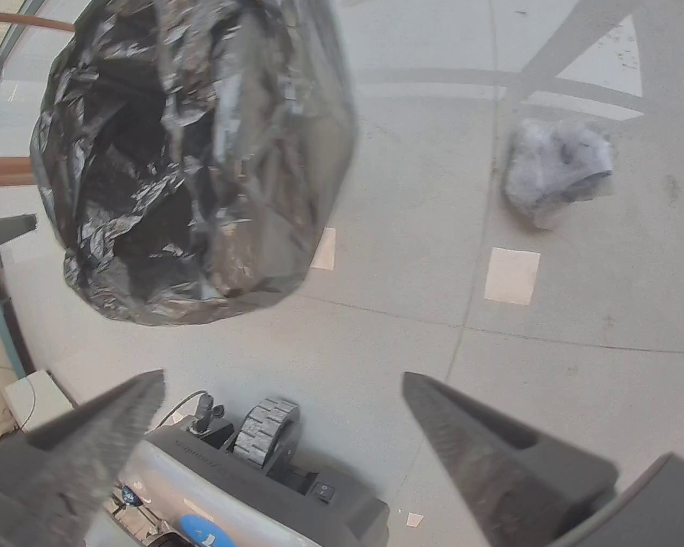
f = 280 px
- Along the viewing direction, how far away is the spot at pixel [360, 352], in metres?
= 0.409
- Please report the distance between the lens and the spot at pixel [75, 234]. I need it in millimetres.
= 148
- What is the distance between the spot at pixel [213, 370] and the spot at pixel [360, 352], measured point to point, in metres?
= 0.326
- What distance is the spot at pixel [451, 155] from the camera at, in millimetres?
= 294
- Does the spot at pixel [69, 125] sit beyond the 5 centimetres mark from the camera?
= yes
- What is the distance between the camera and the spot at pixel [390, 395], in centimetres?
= 41.7
